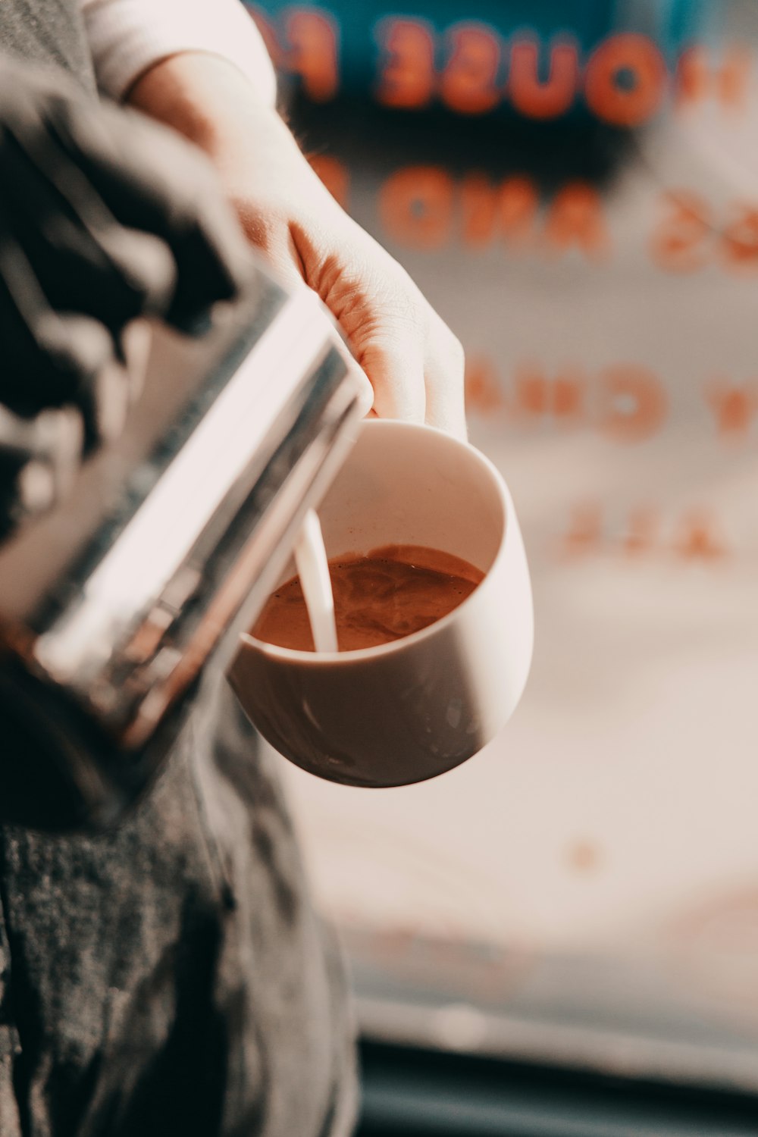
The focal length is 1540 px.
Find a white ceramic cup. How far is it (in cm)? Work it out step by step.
Location: (417, 668)
Edge pixels: (352, 784), (462, 443)
Size in the image = √((462 − 352)² + (784 − 443)²) = 358 px
Real size ≈ 10.0 cm
Distance = focal length × real size ÷ size in the image = 1540 × 10.0 ÷ 358 = 43.0 cm
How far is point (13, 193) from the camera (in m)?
0.316
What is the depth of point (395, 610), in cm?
47.5
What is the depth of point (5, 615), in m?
0.320
